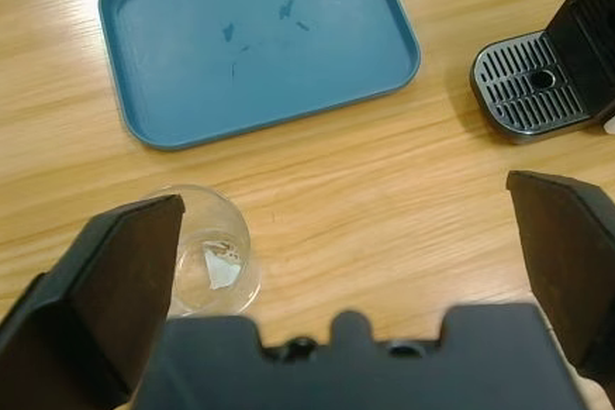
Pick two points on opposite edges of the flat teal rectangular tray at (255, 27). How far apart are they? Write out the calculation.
True size ≈ 24.2 cm
Opposite edges: (111, 69), (398, 0)
Apparent size = √((398 - 111)² + (69 - 0)²) = 295 px
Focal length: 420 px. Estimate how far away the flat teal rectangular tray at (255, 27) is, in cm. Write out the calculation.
Distance = focal length · true size / apparent size = 420 · 24.2 / 295 = 34.5 cm
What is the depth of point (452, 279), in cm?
30.3
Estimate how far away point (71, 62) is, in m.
0.33
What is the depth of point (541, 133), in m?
0.32
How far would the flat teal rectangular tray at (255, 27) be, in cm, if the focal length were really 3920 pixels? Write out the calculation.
Distance = focal length · true size / apparent size = 3920 · 24.2 / 295 = 321.6 cm
